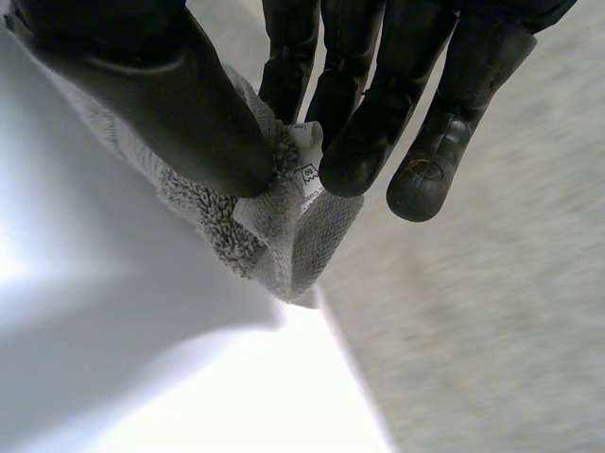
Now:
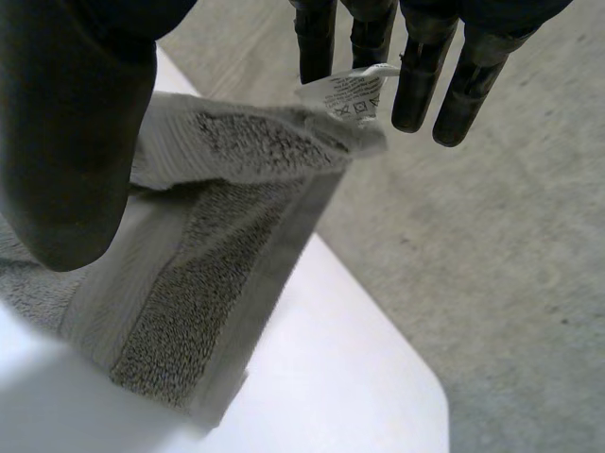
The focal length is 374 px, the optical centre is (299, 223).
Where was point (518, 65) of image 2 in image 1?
[566, 192]
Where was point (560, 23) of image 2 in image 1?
out of view
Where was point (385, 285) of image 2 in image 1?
[380, 377]
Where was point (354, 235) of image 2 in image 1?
[360, 316]
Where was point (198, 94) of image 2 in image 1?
hidden
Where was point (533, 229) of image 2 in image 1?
[551, 362]
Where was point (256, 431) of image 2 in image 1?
out of view
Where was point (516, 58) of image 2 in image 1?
[566, 185]
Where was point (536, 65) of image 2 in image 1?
[585, 196]
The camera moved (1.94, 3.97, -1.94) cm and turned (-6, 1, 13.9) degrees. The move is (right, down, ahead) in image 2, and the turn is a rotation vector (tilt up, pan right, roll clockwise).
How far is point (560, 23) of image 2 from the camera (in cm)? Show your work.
Same point in image 1: out of view, so can't triangulate
Estimated depth ≈ 46.5 cm
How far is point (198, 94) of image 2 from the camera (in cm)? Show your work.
Same point in image 1: hidden, so can't triangulate
Estimated depth ≈ 66.4 cm
